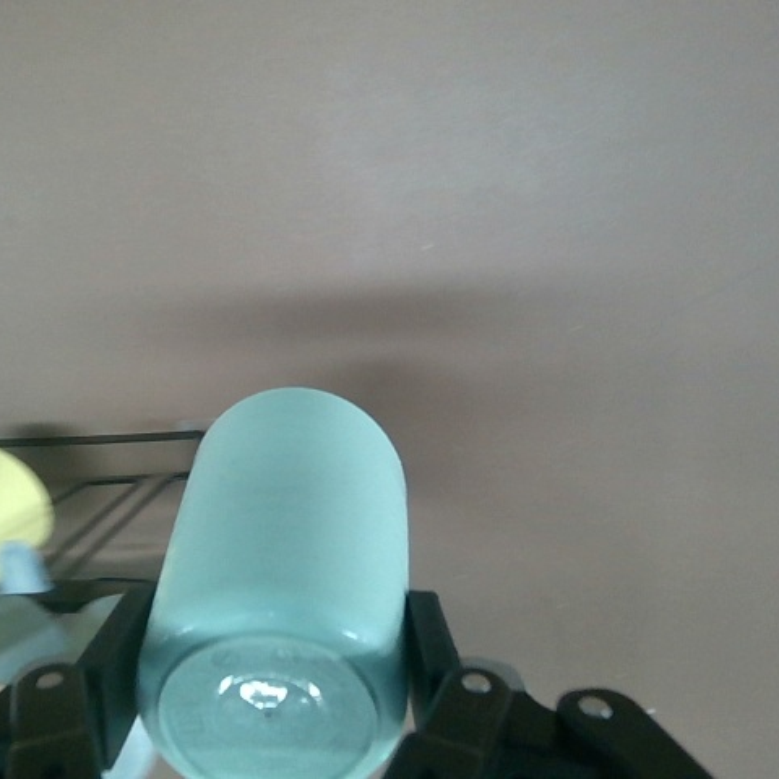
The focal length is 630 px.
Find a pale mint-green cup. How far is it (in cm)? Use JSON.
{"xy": [275, 672], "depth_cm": 11.9}
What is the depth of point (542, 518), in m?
0.393
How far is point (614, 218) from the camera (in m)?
0.344
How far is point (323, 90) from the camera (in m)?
0.344
